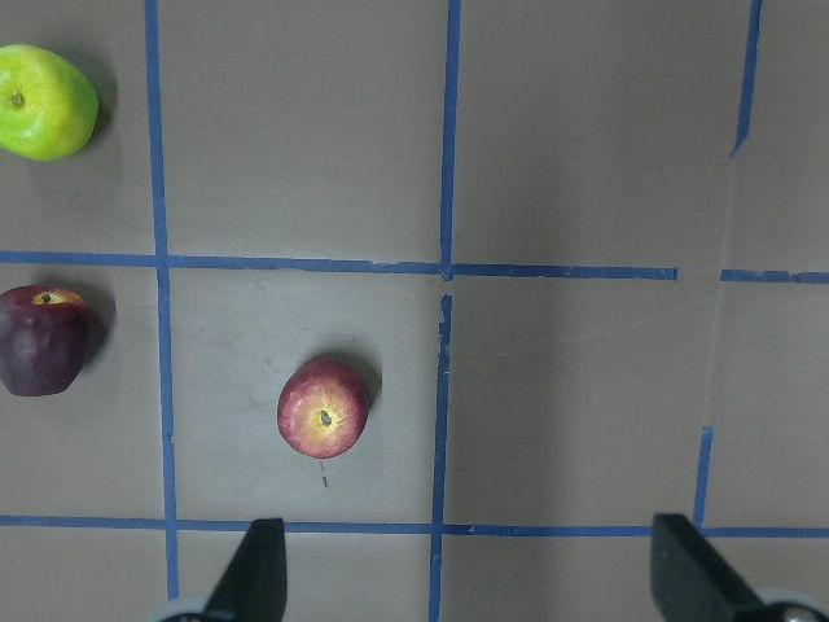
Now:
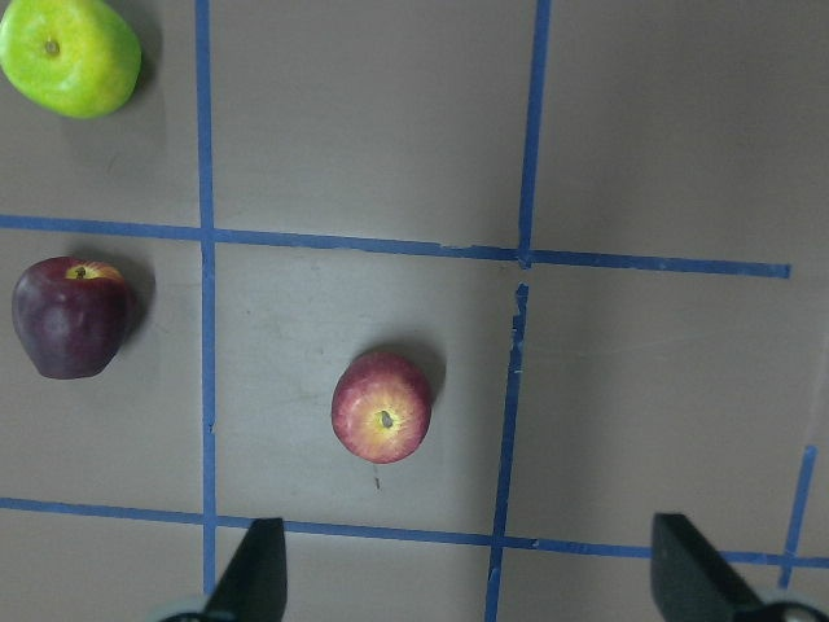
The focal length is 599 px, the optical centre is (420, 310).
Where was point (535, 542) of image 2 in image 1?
[471, 528]
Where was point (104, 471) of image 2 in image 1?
[70, 482]
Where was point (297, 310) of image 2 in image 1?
[245, 325]
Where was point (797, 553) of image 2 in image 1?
[704, 525]
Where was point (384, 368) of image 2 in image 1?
[322, 372]
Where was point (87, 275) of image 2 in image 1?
[52, 301]
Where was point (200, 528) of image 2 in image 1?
[162, 532]
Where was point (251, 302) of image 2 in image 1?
[204, 320]
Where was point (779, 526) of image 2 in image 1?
[687, 502]
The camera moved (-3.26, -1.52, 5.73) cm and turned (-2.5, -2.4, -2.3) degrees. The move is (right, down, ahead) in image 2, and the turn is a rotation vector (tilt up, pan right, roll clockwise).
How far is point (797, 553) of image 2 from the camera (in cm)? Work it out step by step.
Same point in image 1: (704, 525)
Lens distortion: small
With the camera's turn undone = (704, 525) rotated by (2.5, 2.4, 2.3) degrees = (722, 512)
Disparity in x = 722 - 797 = -75 px
Pixels from centre = 722 - 420 = 302 px
Depth = (focal length * move right - pixels from centre * move ahead) / disparity = (599 * (-3.26) - 302 * 5.73) / (-75) = (-1952.74 - 1730.46) / (-75) = -3683.2 / (-75) = 49.1 cm
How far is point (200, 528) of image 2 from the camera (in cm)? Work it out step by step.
Same point in image 1: (162, 532)
Lens distortion: small
With the camera's turn undone = (162, 532) rotated by (2.5, 2.4, 2.3) degrees = (187, 490)
Disparity in y = 490 - 528 = -38 px
Pixels from centre = 490 - 310 = 180 px
Depth = (focal length * move down - pixels from centre * move ahead) / disparity = (599 * (-1.52) - 180 * 5.73) / (-38) = (-910.48 - 1031.4) / (-38) = -1941.88 / (-38) = 51.1 cm
